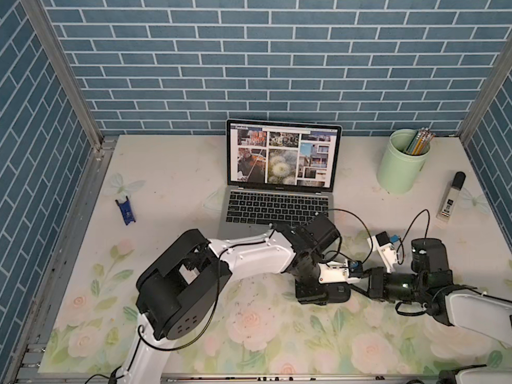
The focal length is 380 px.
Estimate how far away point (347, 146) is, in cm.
123.0
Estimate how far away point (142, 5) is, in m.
0.932
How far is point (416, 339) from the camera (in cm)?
84.8
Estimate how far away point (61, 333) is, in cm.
85.0
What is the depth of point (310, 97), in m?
1.140
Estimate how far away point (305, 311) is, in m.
0.882
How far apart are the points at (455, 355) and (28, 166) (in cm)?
106.0
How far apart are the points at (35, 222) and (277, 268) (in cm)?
64.8
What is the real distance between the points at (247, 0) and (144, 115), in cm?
49.3
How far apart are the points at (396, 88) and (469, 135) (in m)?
0.327
